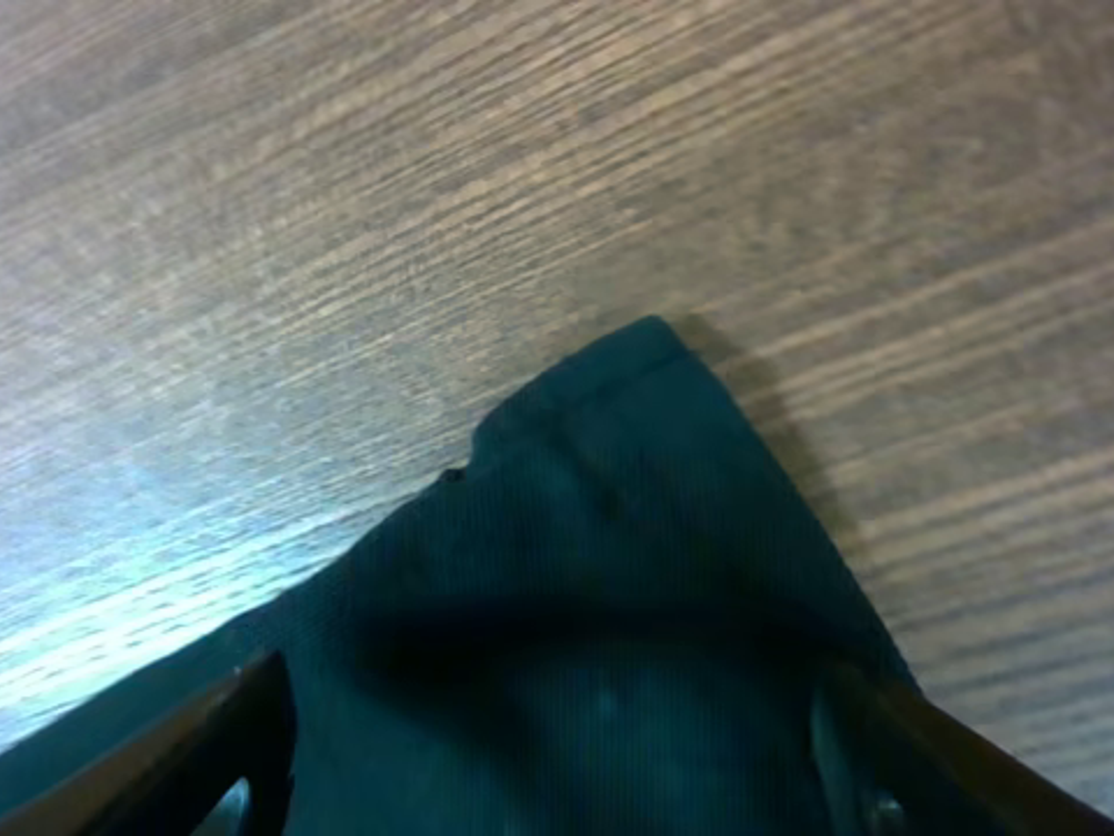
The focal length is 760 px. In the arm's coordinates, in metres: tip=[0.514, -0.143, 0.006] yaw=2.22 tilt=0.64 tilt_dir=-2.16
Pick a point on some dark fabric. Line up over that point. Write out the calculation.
Dark fabric: at (548, 639)
Spot straight below the gripper: (597, 670)
Error right in the picture ≈ -0.007 m
Error up in the picture ≈ 0.004 m
Picture right, in the arm's axes = (cos(yaw), sin(yaw)) = (cos(2.22), sin(2.22)) = (-0.605, 0.797)
Picture up, in the arm's axes = (-sin(yaw), cos(yaw)) = (-0.797, -0.605)
Move = error right × picture right + error up × picture up = -0.007 × (-0.605, 0.797) + 0.004 × (-0.797, -0.605) = (0.001, -0.008) m
New position = tip + move = (0.514, -0.143) + (0.001, -0.008) = (0.515, -0.151) m
Distance to move = √(0.001² + (-0.008)²) = 0.008 m
Lined up already (within 0.02 m)? 0.008 < 0.02, so yes
